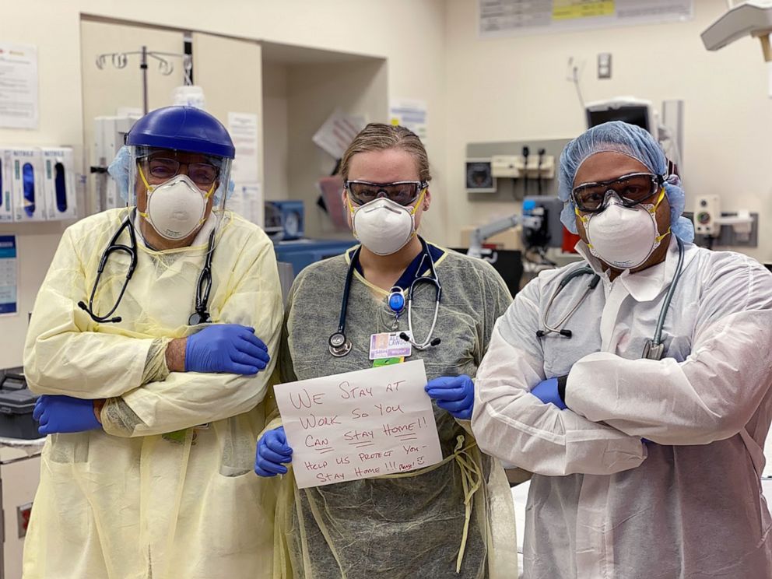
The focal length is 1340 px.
To pick up the blue hair net near (631,149), how wide is it across, in feet? Reply in plain English.
Answer:
Edge to edge, the blue hair net near (631,149) spans 0.7 feet.
Report the depth value at the blue hair net near (631,149). [feet] Reply in plain English.
Answer:
Along the camera's viewing axis, the blue hair net near (631,149) is 7.3 feet out.
I'm curious how wide the glove dispenser box near (27,184) is. [feet] Reply in plain English.
Answer:
For the glove dispenser box near (27,184), the width is 0.3 feet.
